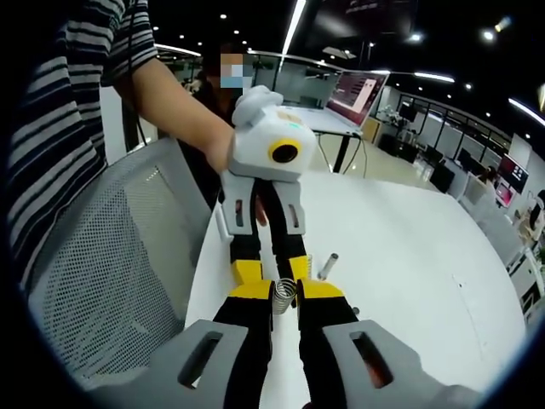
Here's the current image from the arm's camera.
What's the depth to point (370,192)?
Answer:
53.5 cm
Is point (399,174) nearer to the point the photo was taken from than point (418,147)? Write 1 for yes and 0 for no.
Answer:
1
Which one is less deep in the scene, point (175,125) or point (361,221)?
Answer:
Point (175,125)
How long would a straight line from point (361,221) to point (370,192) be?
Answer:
18.3 cm
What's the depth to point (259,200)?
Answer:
20.3 cm
